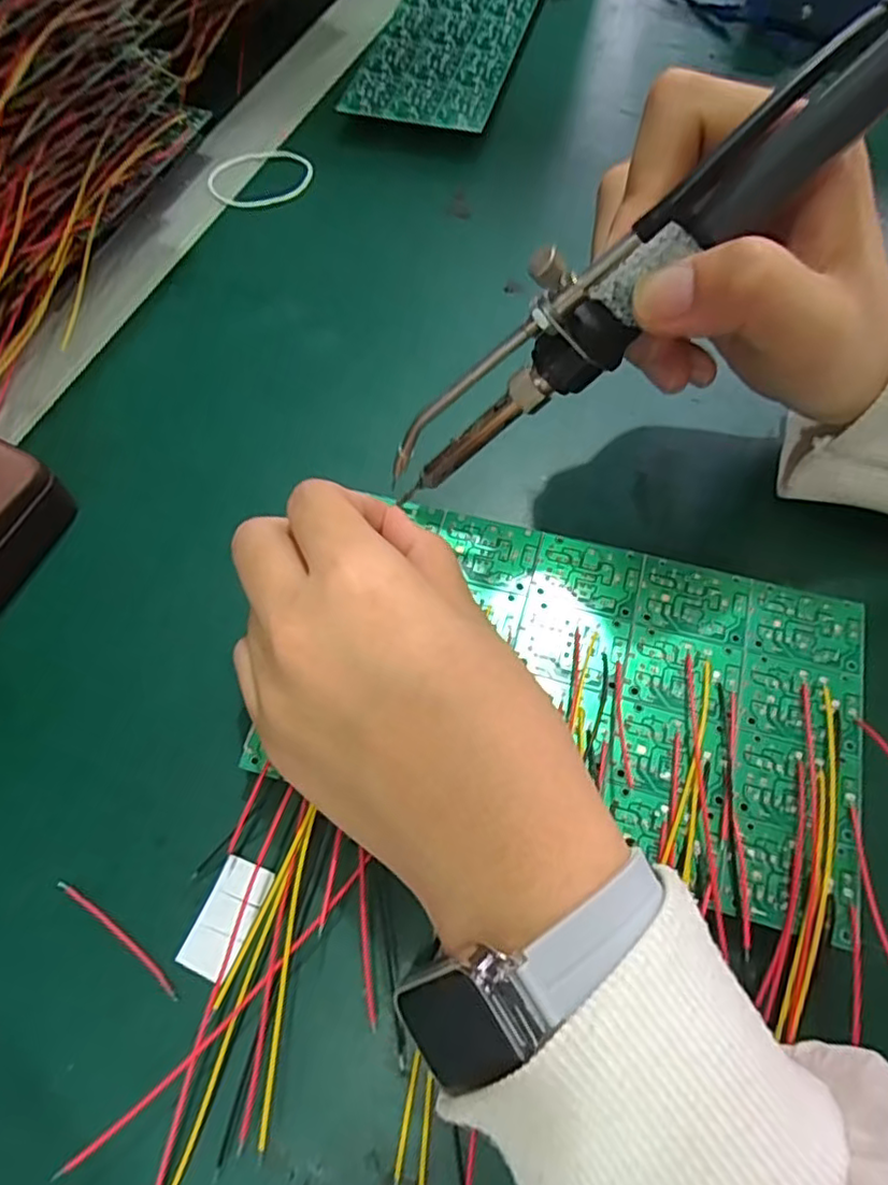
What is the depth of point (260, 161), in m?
0.330
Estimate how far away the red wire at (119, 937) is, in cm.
18.5
